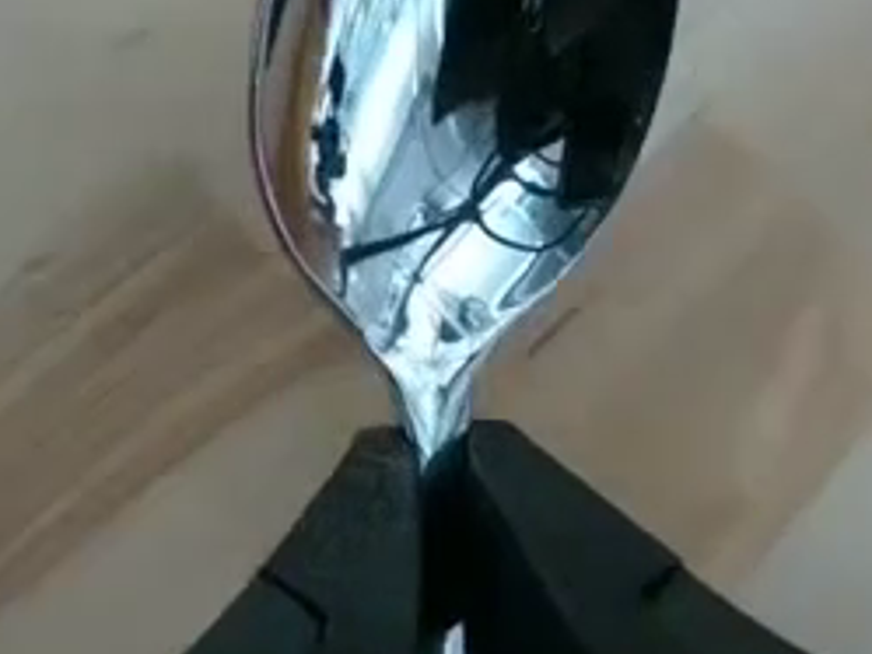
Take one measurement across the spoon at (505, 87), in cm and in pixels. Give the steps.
Real span ≈ 3.7 cm
Edges: (261, 14), (646, 130)
Span in the image = √((646 - 261)² + (130 - 14)²) = 402 px
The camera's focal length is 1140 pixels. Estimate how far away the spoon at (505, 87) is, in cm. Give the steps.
Distance = focal length × real span / span in the image = 1140 × 3.7 / 402 = 10.5 cm
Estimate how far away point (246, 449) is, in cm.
12.3
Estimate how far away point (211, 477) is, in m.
0.123
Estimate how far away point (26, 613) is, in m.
0.120
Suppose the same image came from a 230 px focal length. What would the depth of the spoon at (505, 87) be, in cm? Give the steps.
Distance = focal length × real span / span in the image = 230 × 3.7 / 402 = 2.1 cm
